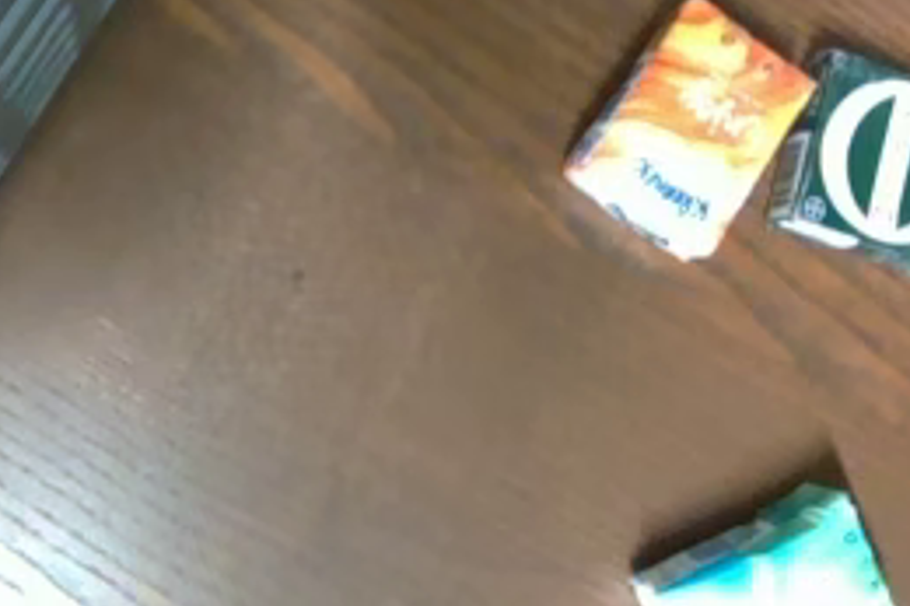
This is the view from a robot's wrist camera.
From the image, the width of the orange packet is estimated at 53 mm.
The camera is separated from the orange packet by 370 mm.
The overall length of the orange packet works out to 74 mm.
